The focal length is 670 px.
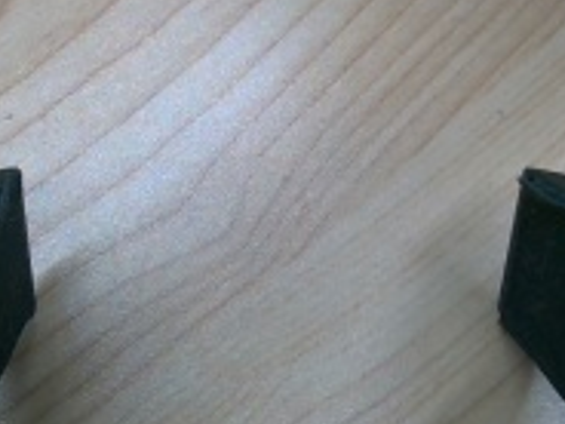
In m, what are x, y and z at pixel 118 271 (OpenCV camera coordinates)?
(-0.026, 0.009, 0.102)

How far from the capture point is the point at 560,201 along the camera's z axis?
83mm

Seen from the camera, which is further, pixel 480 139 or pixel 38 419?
pixel 480 139

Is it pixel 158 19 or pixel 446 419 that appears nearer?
pixel 446 419

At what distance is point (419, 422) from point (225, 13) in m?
0.080

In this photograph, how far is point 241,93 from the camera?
0.390ft

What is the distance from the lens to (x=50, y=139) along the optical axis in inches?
4.39

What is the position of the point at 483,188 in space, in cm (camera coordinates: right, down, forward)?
(3.3, -0.4, 11.5)

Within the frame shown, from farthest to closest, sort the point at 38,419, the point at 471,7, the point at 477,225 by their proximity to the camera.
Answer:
the point at 471,7 → the point at 477,225 → the point at 38,419

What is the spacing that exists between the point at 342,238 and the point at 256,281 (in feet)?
0.052

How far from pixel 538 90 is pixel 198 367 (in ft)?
0.258

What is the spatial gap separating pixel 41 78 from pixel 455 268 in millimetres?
78

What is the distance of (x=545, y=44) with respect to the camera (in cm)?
13.0

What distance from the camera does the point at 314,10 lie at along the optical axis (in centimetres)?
12.9

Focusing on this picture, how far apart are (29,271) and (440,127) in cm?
7.3

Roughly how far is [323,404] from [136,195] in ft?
0.145

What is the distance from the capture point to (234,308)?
0.101 metres

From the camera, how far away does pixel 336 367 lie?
0.099m

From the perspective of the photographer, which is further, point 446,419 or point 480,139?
point 480,139

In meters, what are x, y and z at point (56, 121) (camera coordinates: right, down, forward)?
(-0.039, -0.016, 0.113)

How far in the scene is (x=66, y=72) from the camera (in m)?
0.118

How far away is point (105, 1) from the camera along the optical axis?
0.412ft

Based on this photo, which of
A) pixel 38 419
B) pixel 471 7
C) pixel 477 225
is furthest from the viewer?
pixel 471 7
